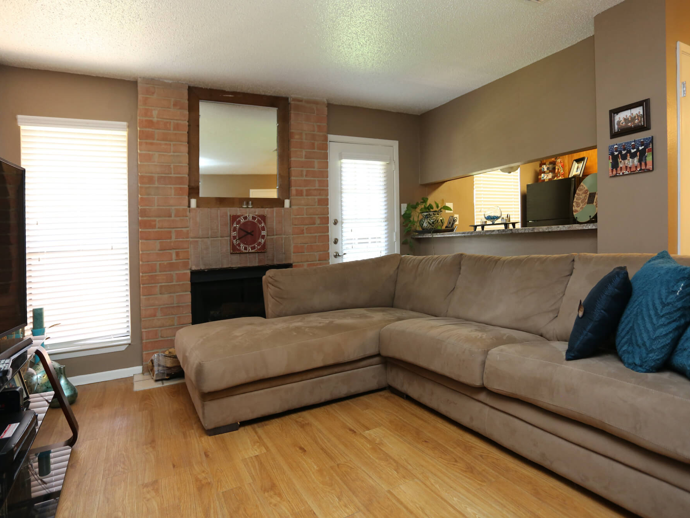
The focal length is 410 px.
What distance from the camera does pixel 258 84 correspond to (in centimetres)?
374

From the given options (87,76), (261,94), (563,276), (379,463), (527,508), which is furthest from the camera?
(261,94)

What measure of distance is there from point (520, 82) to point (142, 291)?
12.2ft

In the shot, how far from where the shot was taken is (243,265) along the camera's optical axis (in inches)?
153

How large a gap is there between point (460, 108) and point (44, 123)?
12.4 feet

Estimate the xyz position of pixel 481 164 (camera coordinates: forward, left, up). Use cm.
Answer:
(410, -133, 93)

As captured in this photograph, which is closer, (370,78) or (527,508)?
(527,508)

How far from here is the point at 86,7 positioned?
94.0 inches

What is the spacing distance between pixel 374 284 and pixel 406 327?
0.90m

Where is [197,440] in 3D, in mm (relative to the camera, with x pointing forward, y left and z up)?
(2182, 789, -967)

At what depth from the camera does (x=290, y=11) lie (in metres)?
2.57

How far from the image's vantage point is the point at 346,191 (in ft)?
14.9

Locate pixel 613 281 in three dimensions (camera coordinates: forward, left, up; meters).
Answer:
(1.73, -1.09, -0.09)

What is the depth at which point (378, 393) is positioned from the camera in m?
2.80

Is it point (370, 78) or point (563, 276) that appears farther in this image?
point (370, 78)

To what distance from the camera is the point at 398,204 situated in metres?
4.82

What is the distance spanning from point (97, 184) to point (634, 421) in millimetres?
3805

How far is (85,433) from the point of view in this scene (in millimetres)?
2312

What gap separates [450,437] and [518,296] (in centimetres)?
93

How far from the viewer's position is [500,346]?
203 cm

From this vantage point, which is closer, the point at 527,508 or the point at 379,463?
the point at 527,508

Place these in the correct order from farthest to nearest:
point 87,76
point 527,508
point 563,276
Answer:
point 87,76 → point 563,276 → point 527,508

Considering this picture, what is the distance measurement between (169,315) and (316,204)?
1772 millimetres
